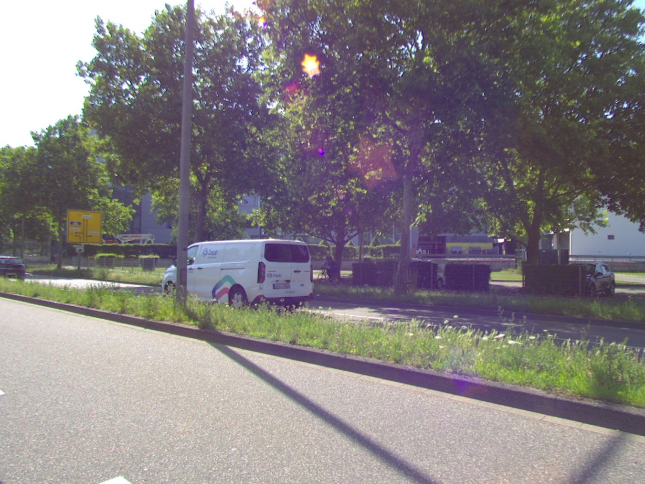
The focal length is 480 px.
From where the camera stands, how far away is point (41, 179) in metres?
43.0

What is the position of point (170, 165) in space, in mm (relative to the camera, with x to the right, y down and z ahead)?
(-7051, -3501, 22966)

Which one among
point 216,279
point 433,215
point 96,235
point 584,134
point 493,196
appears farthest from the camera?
point 96,235

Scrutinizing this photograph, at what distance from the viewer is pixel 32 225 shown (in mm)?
55720

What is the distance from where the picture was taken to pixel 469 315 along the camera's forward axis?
1314 cm

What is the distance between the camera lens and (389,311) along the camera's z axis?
1414 cm

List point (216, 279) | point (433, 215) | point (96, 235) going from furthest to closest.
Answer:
point (96, 235)
point (433, 215)
point (216, 279)

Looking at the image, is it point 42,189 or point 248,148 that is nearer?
point 248,148

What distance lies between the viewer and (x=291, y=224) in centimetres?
3897

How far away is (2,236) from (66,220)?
23.3 metres

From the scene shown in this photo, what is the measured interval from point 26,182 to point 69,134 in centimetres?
562

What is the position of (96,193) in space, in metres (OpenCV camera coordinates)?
(-22.57, -4.74, 49.85)

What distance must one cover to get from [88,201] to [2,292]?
1263 inches

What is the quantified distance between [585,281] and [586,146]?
703 cm

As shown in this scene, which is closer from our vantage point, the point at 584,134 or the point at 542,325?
the point at 542,325

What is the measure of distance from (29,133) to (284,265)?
41.7 meters

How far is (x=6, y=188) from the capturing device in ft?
146

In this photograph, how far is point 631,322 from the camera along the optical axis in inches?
405

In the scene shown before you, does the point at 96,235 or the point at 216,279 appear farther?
the point at 96,235

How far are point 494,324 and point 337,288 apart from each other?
13.2ft

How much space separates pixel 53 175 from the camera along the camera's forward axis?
42.1 meters

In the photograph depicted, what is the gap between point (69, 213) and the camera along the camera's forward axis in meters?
41.0

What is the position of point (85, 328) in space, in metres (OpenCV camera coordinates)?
(-4.64, 1.67, 9.80)
